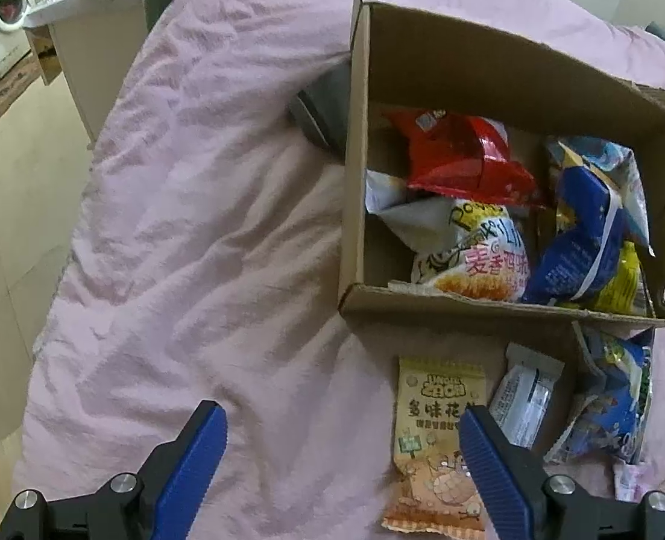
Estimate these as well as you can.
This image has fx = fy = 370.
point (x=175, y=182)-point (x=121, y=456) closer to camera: point (x=121, y=456)
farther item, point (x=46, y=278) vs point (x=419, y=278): point (x=46, y=278)
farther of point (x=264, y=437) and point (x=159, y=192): point (x=159, y=192)
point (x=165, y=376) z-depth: 7.5 inches
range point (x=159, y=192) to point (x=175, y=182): 0.6 inches
